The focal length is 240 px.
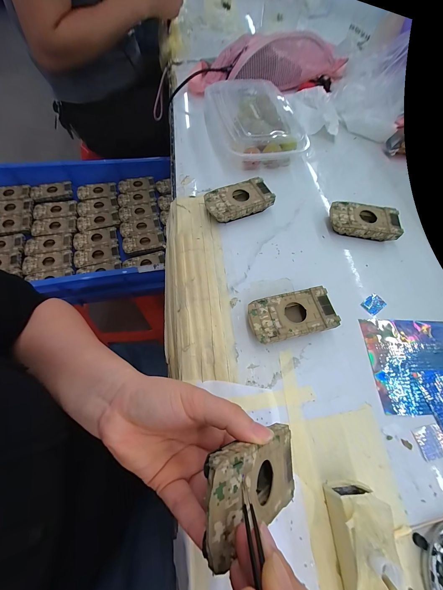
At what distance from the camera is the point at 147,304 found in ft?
2.108

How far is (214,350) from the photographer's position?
26.1 centimetres

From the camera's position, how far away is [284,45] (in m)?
0.463

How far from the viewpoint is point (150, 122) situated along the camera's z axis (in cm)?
82.6

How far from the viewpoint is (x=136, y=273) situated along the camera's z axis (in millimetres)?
487

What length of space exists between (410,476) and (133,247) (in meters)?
0.586

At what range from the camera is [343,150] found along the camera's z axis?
481 mm

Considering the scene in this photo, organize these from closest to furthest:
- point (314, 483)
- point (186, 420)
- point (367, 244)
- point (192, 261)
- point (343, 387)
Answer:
1. point (186, 420)
2. point (314, 483)
3. point (343, 387)
4. point (192, 261)
5. point (367, 244)

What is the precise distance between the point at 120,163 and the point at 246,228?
460 mm

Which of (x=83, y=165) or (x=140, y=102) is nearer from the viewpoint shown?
(x=83, y=165)

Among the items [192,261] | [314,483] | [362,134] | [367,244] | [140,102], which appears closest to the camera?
[314,483]

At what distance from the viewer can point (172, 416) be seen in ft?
0.548

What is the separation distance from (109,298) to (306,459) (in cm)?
51.4

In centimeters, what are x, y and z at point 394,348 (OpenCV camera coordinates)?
(20.3, 6.3, 28.1)

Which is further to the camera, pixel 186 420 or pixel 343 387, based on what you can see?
pixel 343 387

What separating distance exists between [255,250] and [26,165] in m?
0.638

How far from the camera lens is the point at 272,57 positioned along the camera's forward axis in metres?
0.465

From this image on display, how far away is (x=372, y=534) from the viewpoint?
181mm

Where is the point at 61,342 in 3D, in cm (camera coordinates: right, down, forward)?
(-15.8, 4.7, 23.7)

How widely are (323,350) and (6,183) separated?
80.8 centimetres

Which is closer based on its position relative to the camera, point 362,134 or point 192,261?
point 192,261

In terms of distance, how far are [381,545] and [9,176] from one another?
2.967ft

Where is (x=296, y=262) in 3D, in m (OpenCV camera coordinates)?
(0.103, -0.044, 0.330)
